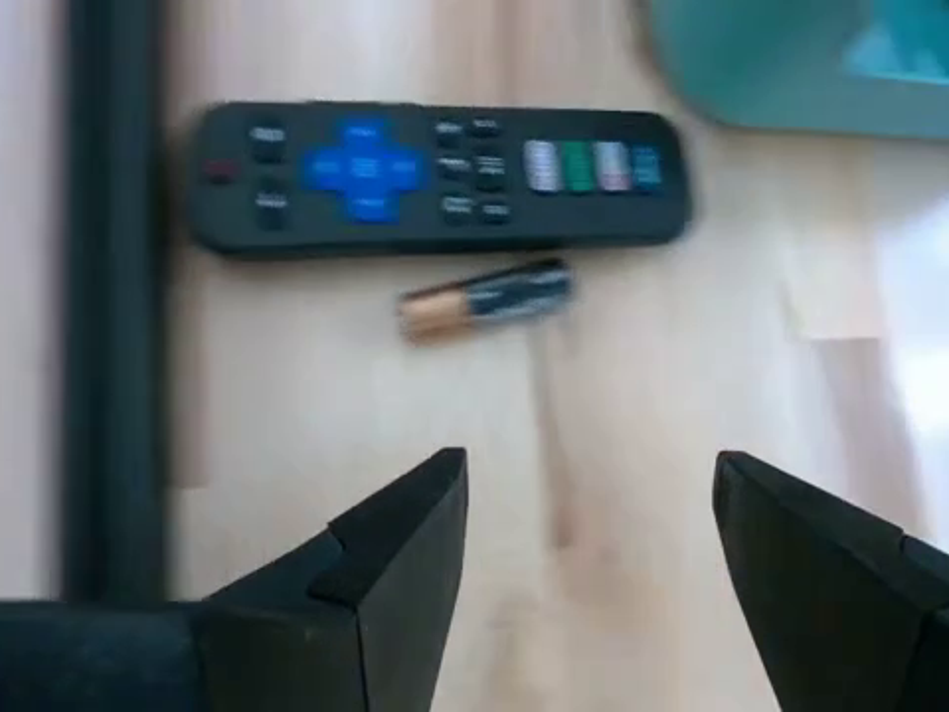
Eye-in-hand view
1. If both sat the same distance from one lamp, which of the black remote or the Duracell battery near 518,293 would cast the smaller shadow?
the Duracell battery
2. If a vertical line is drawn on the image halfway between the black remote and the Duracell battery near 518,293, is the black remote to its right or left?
left
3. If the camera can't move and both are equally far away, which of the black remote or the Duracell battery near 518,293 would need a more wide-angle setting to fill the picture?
the black remote
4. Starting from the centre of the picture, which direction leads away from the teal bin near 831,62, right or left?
left
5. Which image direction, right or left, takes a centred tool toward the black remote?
left
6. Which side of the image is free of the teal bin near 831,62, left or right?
left
